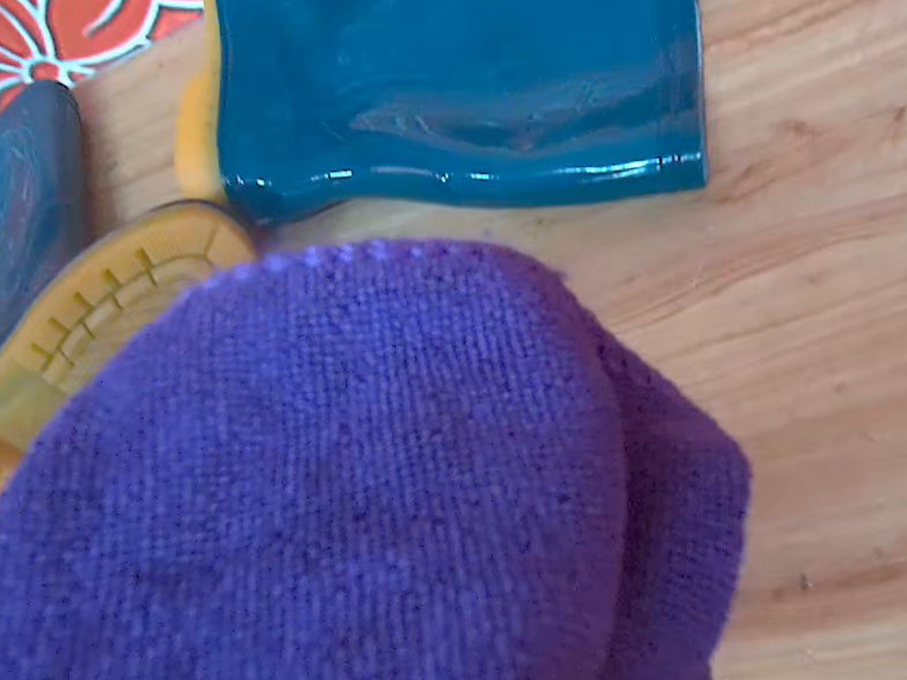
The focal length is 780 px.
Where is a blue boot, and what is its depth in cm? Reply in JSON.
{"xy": [495, 77], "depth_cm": 39.2}
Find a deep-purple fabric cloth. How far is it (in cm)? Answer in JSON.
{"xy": [303, 652], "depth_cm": 6.7}
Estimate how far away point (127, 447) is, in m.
0.08
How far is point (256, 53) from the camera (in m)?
0.41
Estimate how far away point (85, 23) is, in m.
0.56
